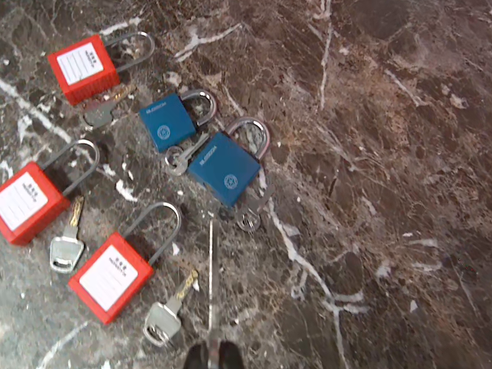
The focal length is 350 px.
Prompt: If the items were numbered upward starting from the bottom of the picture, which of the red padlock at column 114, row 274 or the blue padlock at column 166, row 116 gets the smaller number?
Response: The red padlock

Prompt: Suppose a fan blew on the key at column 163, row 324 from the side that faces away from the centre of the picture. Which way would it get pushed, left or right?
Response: Right

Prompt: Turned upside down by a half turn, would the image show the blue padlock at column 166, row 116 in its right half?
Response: Yes

